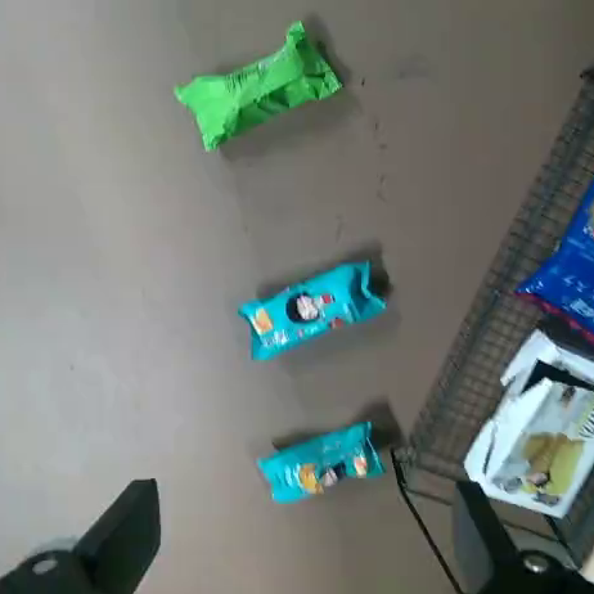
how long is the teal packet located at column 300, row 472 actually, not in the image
About 4.3 in
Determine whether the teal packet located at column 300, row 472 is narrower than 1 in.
No
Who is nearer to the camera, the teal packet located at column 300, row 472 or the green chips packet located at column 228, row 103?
The green chips packet
